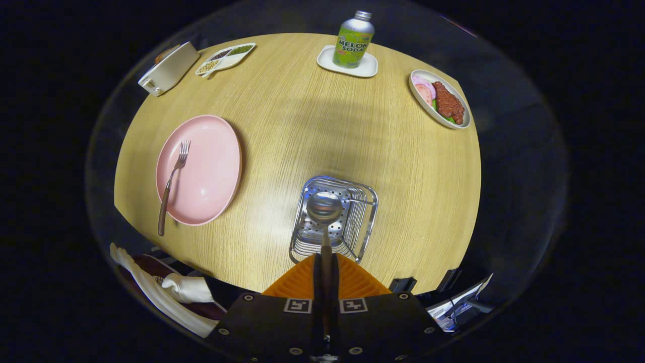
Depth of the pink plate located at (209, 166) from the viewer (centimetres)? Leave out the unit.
22.7
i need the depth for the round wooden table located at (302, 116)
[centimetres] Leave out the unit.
25.3
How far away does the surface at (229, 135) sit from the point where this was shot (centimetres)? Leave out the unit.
22.5
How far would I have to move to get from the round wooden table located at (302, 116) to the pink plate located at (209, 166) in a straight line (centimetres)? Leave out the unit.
18.8
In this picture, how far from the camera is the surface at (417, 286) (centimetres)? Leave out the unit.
26.1
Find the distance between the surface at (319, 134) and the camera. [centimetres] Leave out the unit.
25.5
